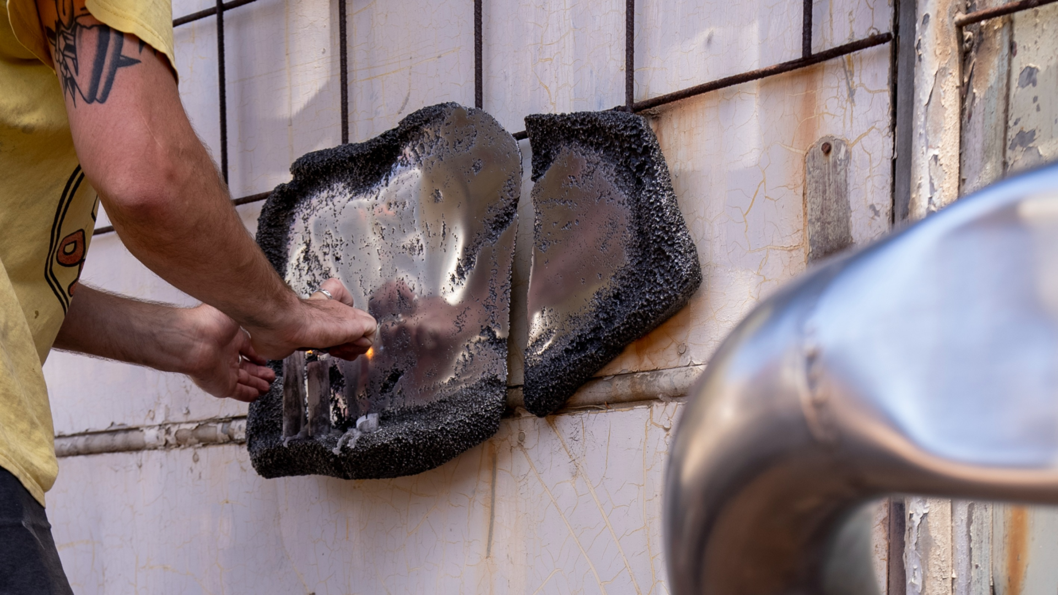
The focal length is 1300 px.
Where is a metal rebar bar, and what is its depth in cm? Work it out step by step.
Location: (671, 96)
Edges: (101, 230), (1056, 0)
Size in the image = √((1056 - 101)² + (230 - 0)²) = 982 px
Real size ≈ 135.6 cm
Distance from the camera = focal length · real size / size in the image = 1300 · 135.6 / 982 = 179.5 cm
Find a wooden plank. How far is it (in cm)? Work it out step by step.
Location: (826, 198)
Edges: (824, 257), (827, 136)
Size in the image = √((827 - 824)² + (257 - 136)²) = 121 px
Real size ≈ 16.3 cm
Distance from the camera = focal length · real size / size in the image = 1300 · 16.3 / 121 = 175.1 cm
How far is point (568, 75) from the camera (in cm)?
200.8
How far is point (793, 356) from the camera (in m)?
0.866
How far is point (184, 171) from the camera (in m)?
1.594
